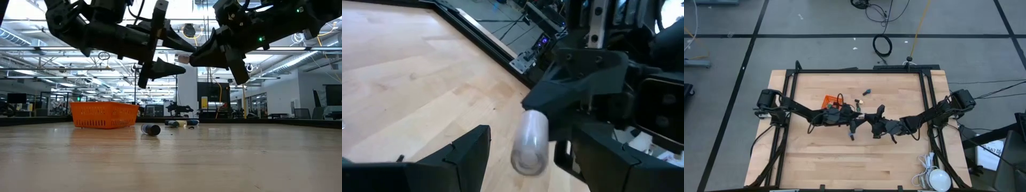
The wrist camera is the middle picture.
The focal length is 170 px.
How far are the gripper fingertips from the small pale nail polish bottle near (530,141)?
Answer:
0.021 meters.
